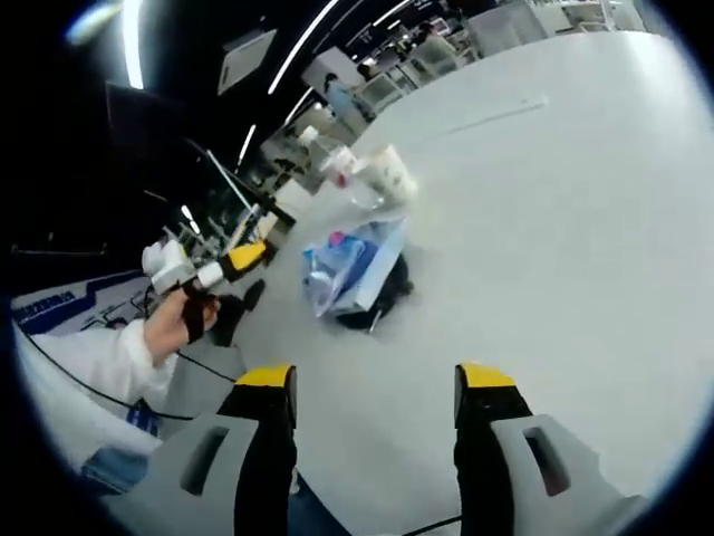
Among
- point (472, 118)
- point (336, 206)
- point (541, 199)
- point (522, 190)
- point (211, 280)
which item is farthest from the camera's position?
point (336, 206)

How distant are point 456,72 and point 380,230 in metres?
0.845

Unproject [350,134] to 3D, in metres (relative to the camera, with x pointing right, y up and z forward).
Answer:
(-0.356, 2.464, 4.109)

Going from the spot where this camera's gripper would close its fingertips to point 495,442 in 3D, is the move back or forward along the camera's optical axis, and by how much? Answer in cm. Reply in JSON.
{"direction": "back", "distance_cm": 8.0}

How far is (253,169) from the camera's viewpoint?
4607mm

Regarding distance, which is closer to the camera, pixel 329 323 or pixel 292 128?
pixel 329 323

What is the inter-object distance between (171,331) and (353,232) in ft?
0.993

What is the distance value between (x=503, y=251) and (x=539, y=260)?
0.118 feet

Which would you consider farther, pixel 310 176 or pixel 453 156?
pixel 310 176

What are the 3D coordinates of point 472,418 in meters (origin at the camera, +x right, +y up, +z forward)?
(0.039, -0.058, 0.068)

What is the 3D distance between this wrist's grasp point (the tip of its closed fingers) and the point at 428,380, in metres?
0.064

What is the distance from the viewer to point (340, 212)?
1.677ft

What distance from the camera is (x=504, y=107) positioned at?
0.965ft

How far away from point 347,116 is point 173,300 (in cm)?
377.8

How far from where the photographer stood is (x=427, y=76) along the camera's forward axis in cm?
294.2

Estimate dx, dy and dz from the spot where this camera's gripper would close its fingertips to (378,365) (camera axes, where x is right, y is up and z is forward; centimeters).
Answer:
(-0.2, -4.3, 8.0)

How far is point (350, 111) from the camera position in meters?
3.117

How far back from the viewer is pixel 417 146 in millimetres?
436

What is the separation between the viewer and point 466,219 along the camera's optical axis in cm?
23.4

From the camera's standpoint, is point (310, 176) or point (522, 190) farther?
point (310, 176)

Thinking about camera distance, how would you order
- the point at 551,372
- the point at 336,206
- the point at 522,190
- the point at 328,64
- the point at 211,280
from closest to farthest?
the point at 551,372, the point at 522,190, the point at 211,280, the point at 336,206, the point at 328,64

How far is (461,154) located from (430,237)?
0.157 meters

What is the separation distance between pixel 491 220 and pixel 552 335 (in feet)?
0.423

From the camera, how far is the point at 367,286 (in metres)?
0.208

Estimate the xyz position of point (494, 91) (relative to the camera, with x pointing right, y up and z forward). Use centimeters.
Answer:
(26.8, 36.4, 35.2)

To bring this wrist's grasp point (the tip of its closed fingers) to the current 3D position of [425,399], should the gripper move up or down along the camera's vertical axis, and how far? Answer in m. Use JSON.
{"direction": "down", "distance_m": 0.050}

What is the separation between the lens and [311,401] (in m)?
0.237
